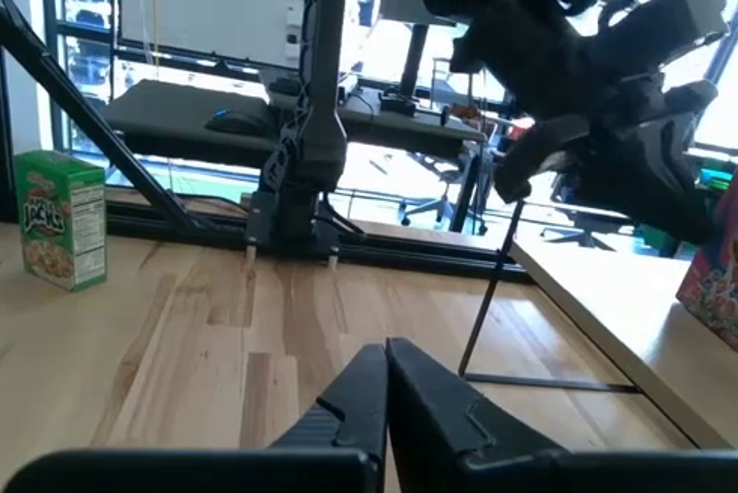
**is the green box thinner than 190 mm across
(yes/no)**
yes

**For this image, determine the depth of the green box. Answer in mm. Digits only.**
454

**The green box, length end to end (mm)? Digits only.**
131

